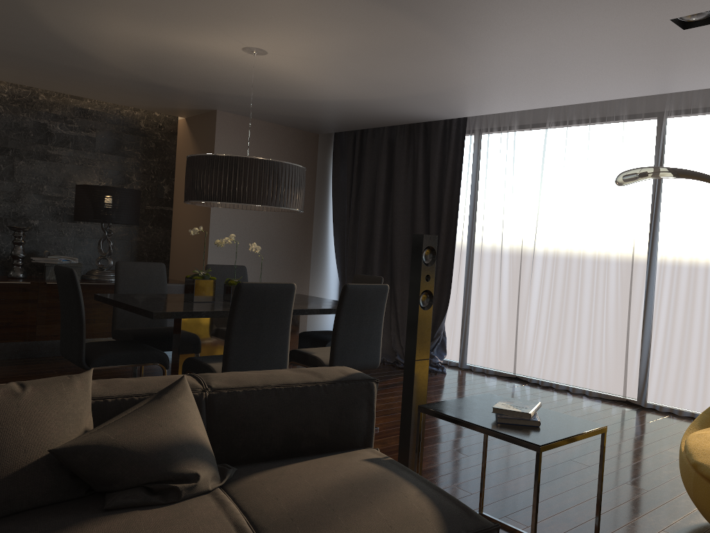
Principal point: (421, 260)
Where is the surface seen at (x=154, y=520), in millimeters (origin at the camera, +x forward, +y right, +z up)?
(1578, -692, -671)

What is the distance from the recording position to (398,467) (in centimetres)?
218

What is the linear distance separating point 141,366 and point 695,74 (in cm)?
401

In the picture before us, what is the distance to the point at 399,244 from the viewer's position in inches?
263

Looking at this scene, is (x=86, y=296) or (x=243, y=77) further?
(x=86, y=296)

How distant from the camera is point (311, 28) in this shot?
3.71 m

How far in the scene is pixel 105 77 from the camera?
17.2 ft

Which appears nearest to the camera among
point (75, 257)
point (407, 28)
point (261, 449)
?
point (261, 449)

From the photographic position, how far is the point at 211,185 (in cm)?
387

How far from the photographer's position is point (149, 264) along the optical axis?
4.73m

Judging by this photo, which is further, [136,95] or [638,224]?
[136,95]

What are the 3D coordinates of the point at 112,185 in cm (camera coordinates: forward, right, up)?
(651, -330, 80)

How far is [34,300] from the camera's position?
5.46 meters

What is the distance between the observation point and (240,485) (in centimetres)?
189

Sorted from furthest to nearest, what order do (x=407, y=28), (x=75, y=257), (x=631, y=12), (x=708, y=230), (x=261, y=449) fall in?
1. (x=75, y=257)
2. (x=708, y=230)
3. (x=407, y=28)
4. (x=631, y=12)
5. (x=261, y=449)

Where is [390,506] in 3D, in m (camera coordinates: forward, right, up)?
(1.82, -0.10, -0.73)

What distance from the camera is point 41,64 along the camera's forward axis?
4959mm

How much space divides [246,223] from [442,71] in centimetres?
315

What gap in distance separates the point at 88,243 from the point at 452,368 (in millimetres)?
4020

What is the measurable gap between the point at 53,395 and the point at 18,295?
4.37 m

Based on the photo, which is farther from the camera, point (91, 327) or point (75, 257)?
point (75, 257)

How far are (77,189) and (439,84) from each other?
378 centimetres

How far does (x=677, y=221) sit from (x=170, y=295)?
3990 millimetres
